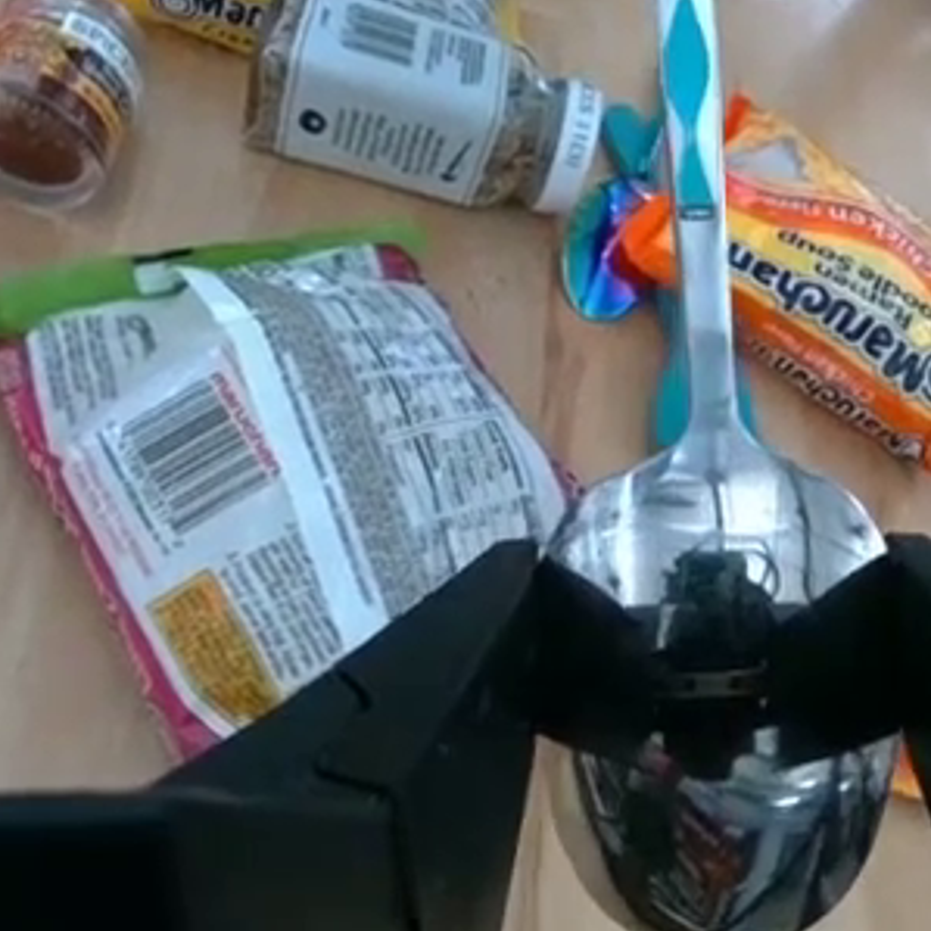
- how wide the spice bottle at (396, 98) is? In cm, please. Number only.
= 5.2
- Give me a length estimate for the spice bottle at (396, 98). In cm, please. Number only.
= 10.4
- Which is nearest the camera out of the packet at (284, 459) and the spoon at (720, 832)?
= spoon
